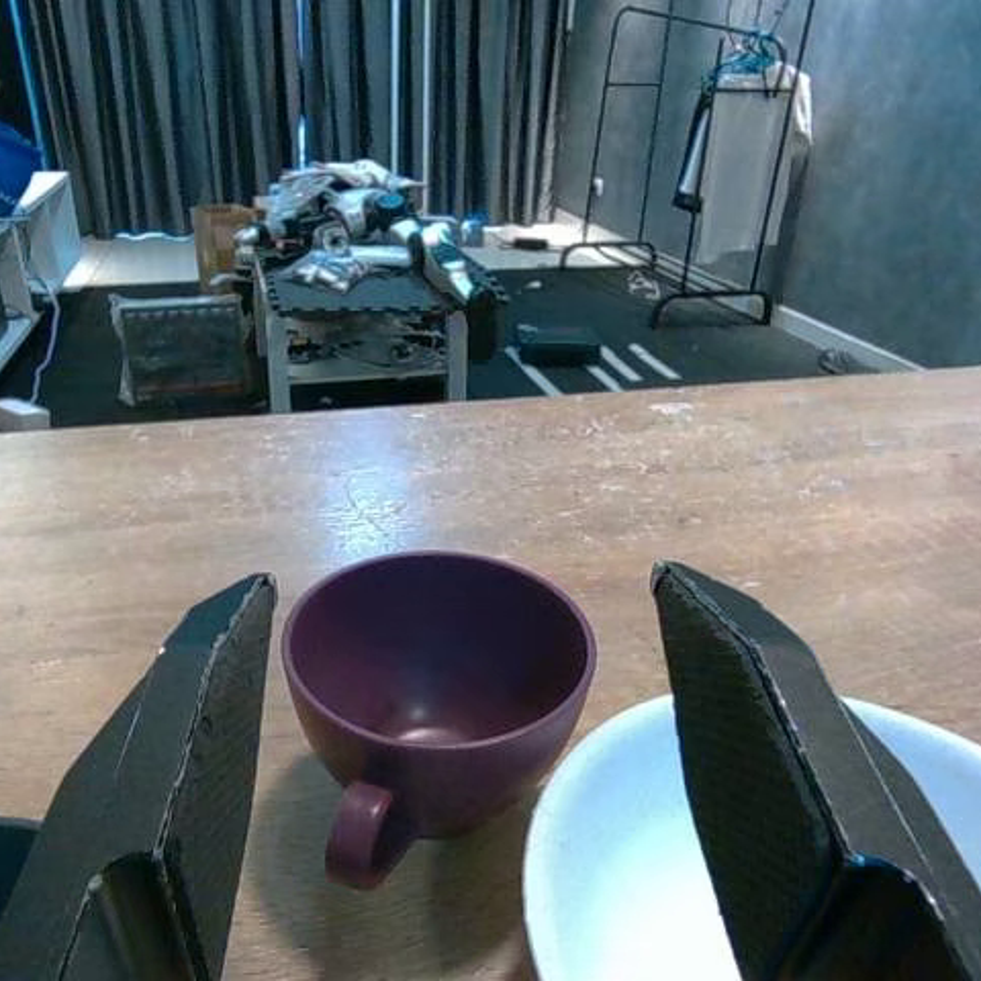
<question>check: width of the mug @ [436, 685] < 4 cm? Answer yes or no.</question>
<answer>no</answer>
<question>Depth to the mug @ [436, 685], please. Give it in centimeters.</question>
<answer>30.9 cm</answer>
